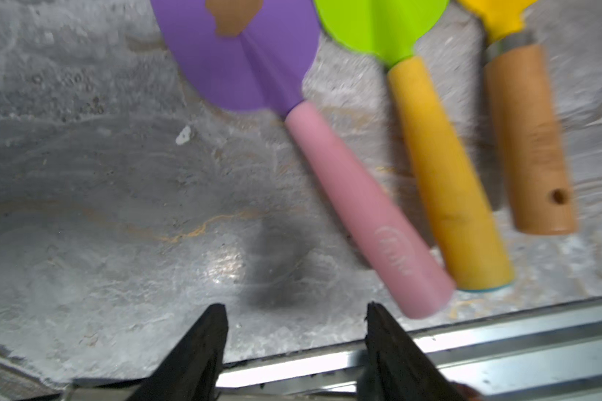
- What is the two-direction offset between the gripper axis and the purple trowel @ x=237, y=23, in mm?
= left by 32, up by 99
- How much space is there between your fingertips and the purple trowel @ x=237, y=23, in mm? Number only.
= 133
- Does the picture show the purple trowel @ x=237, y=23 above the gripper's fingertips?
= yes
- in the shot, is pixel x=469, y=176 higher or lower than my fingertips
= higher
